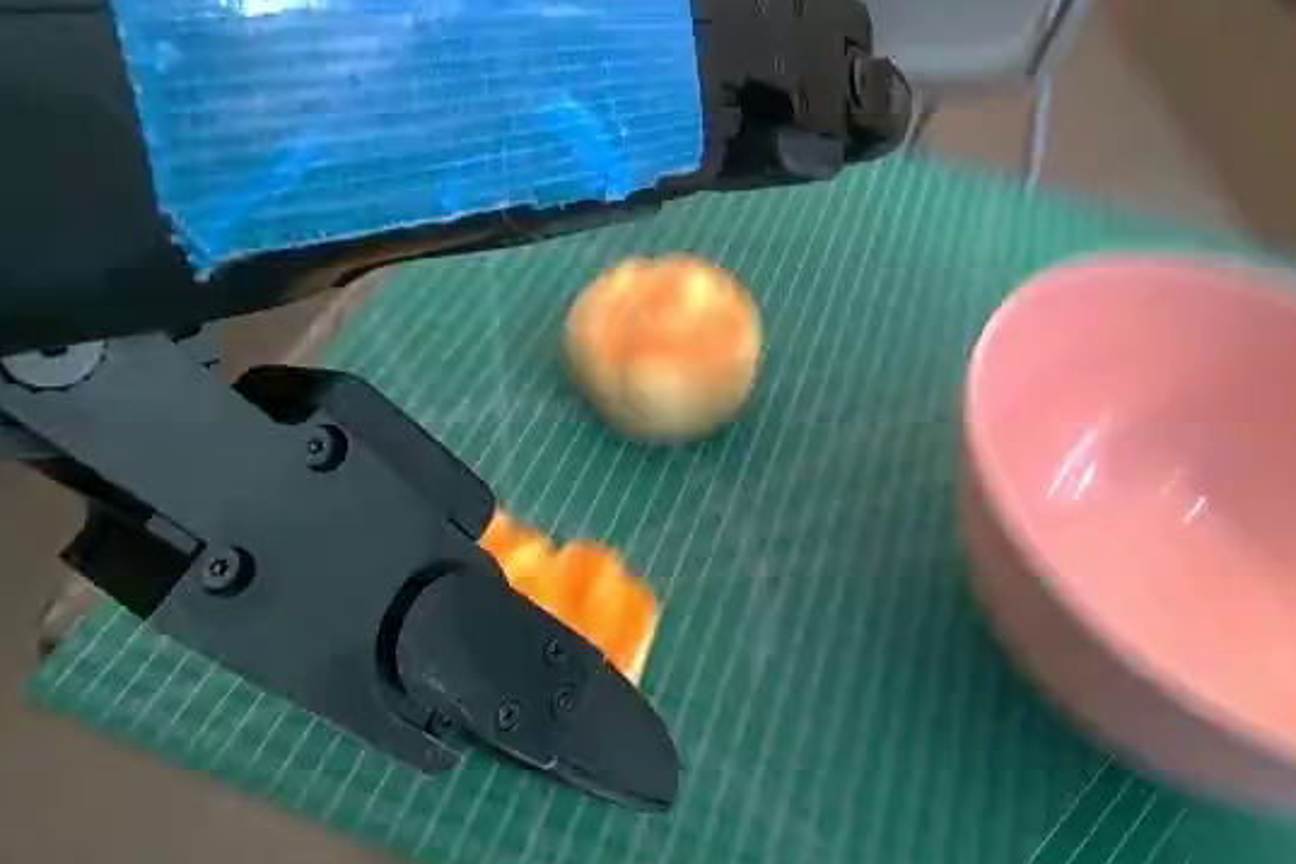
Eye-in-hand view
Question: Any idea how wide the bread located at (667, 327) is, in inches? No need to be exact. Just the number.
Answer: 3

